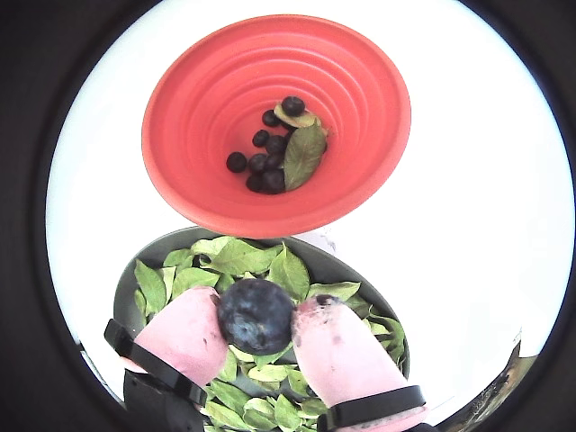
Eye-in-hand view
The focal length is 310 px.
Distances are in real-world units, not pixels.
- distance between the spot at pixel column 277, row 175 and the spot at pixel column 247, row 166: 0.023 meters
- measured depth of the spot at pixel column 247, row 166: 0.195 meters
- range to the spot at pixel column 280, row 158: 0.186 meters
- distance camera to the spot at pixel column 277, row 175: 0.183 meters
